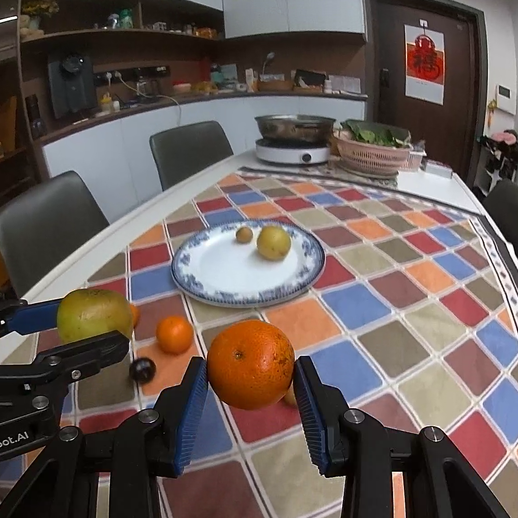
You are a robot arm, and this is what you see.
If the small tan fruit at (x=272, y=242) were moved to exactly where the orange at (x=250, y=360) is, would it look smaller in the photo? no
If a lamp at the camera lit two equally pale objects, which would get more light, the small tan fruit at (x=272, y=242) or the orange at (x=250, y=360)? the orange
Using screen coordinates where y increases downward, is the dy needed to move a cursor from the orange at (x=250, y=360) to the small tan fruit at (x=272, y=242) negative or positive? negative
